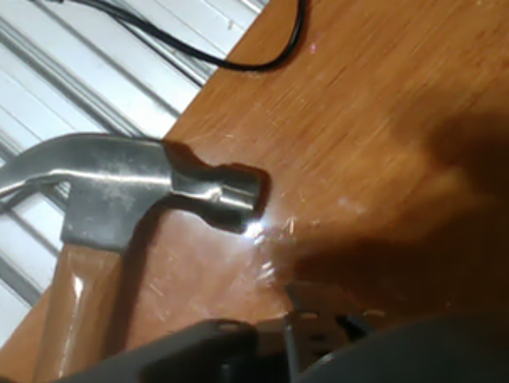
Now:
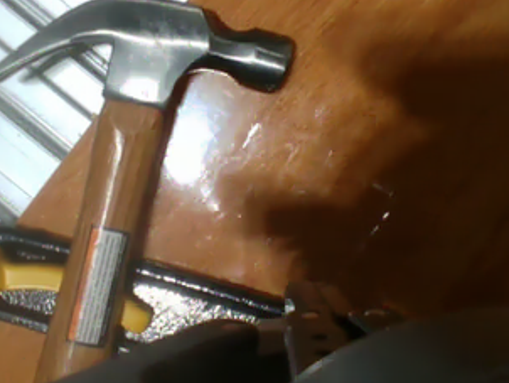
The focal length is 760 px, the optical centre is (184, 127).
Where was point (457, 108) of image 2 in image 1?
[452, 257]
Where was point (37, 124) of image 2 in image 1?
[9, 265]
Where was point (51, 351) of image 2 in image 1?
out of view
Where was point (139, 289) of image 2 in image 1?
out of view
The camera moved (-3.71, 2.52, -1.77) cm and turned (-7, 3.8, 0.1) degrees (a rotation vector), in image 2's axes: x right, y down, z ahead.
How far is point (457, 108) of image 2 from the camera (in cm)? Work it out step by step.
In image 1: (452, 257)
Lens distortion: small
With the camera's turn undone = (452, 257) rotated by (7, -3.8, -0.1) degrees = (394, 161)
Disparity in x = 394 - 457 = -63 px
Pixels from centre = 394 - 184 = 210 px
Depth = (focal length × move right - pixels from centre × move ahead) / disparity = (760 × (-3.71) - 210 × (-1.77)) / (-63) = (-2819.6 - (-371.7)) / (-63) = -2447.9 / (-63) = 38.9 cm
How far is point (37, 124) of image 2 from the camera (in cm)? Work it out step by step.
In image 1: (9, 265)
Lens distortion: small
With the camera's turn undone = (9, 265) rotated by (7, -3.8, -0.1) degrees = (-42, 173)
Disparity in x = -42 - 37 = -79 px
Pixels from centre = -42 - 184 = -226 px
Depth = (focal length × move right - pixels from centre × move ahead) / disparity = (760 × (-3.71) - (-226) × (-1.77)) / (-79) = (-2819.6 - 400.02) / (-79) = -3219.62 / (-79) = 40.8 cm
